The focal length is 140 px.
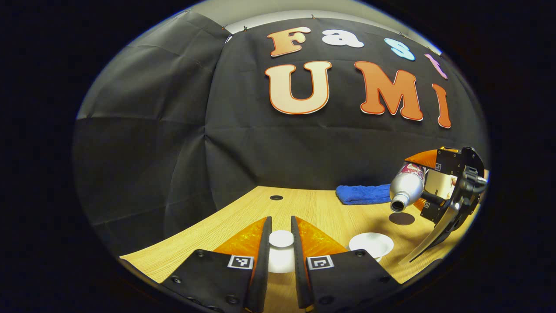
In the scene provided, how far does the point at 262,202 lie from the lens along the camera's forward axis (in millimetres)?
519

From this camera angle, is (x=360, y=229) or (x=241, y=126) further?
(x=241, y=126)

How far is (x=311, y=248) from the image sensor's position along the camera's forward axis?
0.080 meters

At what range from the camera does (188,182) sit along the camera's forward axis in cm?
52.2

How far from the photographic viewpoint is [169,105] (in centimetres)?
39.6

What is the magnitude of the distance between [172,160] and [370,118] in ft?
2.846

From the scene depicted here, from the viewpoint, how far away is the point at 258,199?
0.549 m

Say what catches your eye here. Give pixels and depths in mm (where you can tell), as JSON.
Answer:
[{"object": "coaster", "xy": [402, 218]}, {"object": "counter", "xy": [317, 206], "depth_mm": 475}, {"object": "teacup lid", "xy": [281, 238], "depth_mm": 97}, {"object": "blue cloth", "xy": [363, 194], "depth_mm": 480}]

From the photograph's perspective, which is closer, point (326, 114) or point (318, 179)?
point (326, 114)

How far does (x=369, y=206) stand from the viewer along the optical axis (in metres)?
0.408

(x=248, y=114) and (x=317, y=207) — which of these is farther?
(x=248, y=114)

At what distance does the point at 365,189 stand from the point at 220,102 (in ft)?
2.786

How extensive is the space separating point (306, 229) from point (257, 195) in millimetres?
526

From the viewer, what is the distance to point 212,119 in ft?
2.064

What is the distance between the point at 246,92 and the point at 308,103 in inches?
13.14

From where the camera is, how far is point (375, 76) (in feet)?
1.419

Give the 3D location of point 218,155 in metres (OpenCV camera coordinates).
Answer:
(-0.298, -0.006, 0.664)

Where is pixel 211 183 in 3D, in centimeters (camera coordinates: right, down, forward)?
(-35.7, 16.2, 67.4)
